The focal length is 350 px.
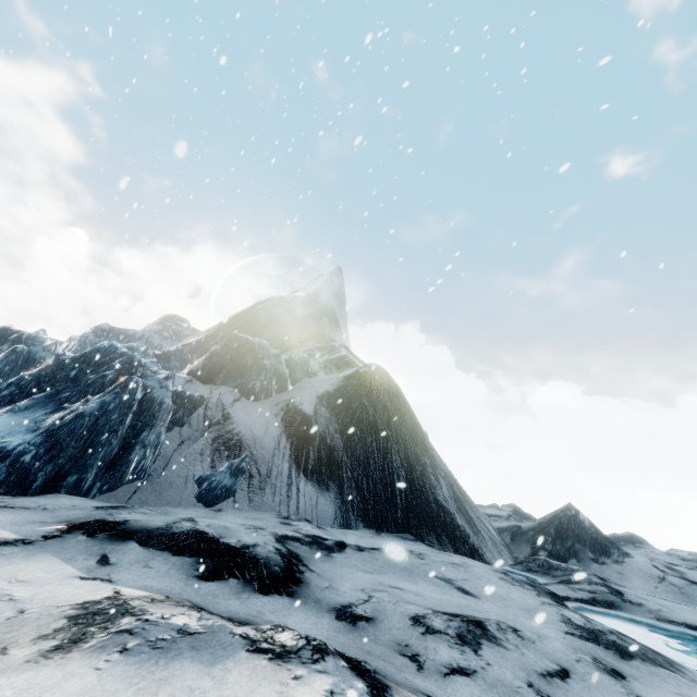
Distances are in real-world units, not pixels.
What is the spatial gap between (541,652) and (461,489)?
57.1ft

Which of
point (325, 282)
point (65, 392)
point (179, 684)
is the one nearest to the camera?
point (179, 684)

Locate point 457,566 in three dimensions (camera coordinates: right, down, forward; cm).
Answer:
(345, 689, 1100)

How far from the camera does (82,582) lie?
486 cm

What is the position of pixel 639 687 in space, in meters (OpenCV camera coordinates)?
(4.61, 5.37, 5.52)

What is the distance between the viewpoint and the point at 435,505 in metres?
17.9

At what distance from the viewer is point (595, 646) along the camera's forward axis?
21.9 ft

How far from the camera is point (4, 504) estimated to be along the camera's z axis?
7801 mm

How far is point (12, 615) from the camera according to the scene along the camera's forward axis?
12.2 feet

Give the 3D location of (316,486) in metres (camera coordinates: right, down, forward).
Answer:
(-1.46, 6.25, 15.82)

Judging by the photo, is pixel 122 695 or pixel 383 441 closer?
pixel 122 695

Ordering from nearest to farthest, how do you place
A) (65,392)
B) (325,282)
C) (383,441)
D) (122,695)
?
(122,695) → (65,392) → (383,441) → (325,282)

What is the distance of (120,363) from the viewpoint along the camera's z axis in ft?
51.6

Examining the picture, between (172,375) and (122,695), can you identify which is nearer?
(122,695)

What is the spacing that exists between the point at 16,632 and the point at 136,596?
1.34 meters

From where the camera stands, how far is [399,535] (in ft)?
51.2

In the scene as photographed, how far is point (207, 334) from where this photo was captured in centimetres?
3931

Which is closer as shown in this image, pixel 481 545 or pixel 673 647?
pixel 673 647

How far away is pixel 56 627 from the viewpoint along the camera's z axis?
343cm

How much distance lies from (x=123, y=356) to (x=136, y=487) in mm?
6892

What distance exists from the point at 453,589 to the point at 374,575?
6.80ft

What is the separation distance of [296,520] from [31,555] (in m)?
7.89

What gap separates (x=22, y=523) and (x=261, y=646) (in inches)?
249
